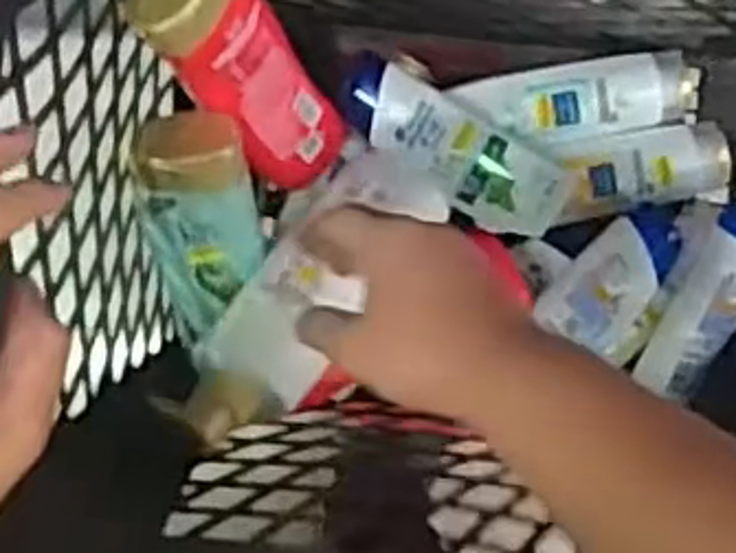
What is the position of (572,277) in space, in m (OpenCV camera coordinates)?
(0.141, 0.001, 0.887)

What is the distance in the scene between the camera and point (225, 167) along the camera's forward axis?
76.1 cm

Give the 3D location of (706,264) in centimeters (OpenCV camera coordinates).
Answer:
(23.1, -0.8, 86.8)

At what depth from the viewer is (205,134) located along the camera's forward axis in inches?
29.94

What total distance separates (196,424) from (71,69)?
8.85 inches

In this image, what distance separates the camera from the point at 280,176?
84.5 cm

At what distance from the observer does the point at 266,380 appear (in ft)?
2.50

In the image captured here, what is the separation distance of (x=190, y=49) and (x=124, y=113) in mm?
55

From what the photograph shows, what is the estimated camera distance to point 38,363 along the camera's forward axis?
476 millimetres

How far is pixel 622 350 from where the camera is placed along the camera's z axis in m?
0.89

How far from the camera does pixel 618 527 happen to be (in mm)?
457

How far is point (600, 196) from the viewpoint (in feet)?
2.91

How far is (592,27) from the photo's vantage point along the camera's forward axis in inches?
32.78

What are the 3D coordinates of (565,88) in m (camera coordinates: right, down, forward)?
(0.136, -0.129, 0.879)
